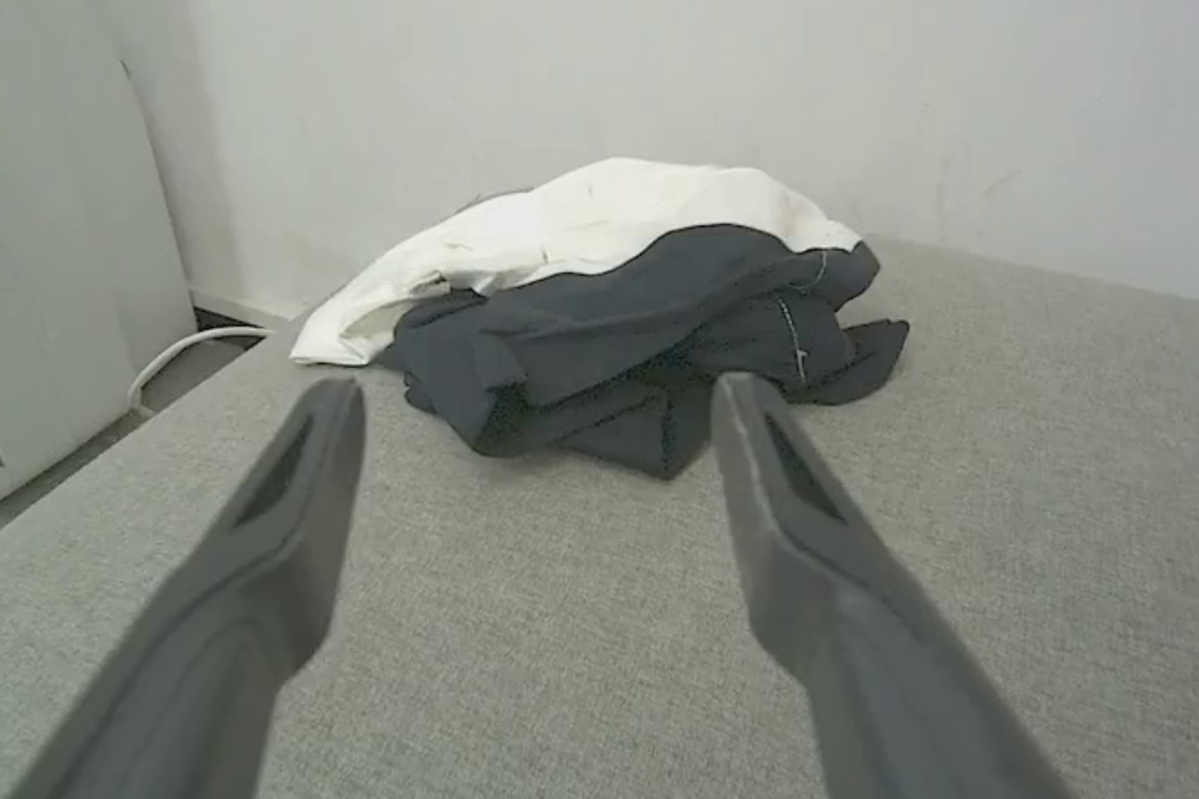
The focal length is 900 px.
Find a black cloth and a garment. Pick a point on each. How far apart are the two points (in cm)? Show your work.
Black cloth: at (572, 363), depth ≈ 33.0 cm
Garment: at (572, 228), depth ≈ 42.6 cm
Offset across the image ≈ 5.5 cm
Depth offset = 42.6 - 33.0 = 9.6 cm
Straight-line distance = √(offset across the image² + depth offset²) = √(5.5² + 9.6²) = 11.1 cm
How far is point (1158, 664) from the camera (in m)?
0.244
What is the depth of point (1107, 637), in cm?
25.2
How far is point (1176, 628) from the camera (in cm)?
25.3
